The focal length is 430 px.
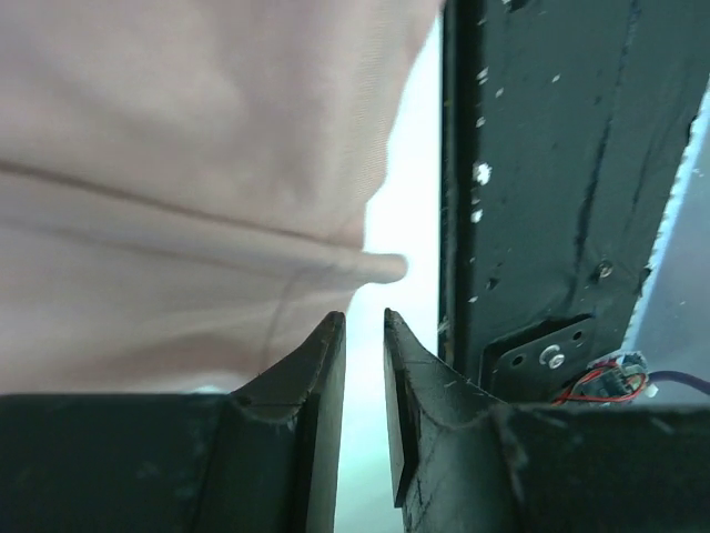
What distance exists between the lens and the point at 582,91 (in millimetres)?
170

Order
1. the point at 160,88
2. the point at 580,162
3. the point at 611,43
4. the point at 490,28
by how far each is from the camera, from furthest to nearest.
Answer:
the point at 580,162, the point at 611,43, the point at 490,28, the point at 160,88

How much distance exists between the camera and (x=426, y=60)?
142 mm

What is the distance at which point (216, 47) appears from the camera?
11.6 cm

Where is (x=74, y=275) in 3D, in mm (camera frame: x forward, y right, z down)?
(130, -87, 3)

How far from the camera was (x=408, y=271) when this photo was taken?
185mm

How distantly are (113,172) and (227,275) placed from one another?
0.158 ft

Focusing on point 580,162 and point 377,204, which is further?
point 580,162

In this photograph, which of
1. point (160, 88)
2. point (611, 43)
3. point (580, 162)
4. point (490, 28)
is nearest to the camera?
point (160, 88)

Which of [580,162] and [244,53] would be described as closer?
[244,53]

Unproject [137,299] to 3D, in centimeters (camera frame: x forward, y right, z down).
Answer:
(14.1, -7.3, 1.1)

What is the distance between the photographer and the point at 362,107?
0.462 ft

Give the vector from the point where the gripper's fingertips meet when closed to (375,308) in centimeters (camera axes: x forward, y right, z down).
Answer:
(3.8, 0.5, -0.2)

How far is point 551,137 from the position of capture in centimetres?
17.6

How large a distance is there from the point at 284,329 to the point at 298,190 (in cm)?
5.8

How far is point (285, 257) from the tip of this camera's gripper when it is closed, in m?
0.037

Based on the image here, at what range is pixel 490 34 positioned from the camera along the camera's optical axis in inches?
5.72

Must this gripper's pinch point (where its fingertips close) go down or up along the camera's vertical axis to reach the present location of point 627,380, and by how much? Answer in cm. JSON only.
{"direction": "down", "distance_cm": 5.2}

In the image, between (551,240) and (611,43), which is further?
(551,240)

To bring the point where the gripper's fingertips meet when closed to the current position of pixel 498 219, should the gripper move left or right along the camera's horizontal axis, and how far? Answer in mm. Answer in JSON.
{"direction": "right", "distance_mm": 59}

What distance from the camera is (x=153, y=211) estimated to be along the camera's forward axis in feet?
0.428

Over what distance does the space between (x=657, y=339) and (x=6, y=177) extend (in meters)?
0.359

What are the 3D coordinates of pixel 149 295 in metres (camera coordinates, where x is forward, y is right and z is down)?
(0.143, -0.070, 0.009)

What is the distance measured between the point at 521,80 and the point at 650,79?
66 mm

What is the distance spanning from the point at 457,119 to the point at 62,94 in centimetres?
12.2

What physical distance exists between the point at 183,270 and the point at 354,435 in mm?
131

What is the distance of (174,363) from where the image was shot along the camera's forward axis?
16.0cm
